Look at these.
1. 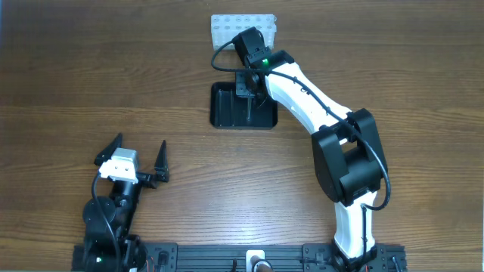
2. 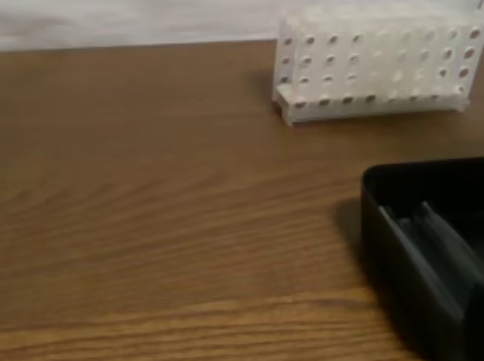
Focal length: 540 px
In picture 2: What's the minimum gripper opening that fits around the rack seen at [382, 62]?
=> approximately 0.103 m
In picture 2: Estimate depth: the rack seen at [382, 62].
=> approximately 0.477 m
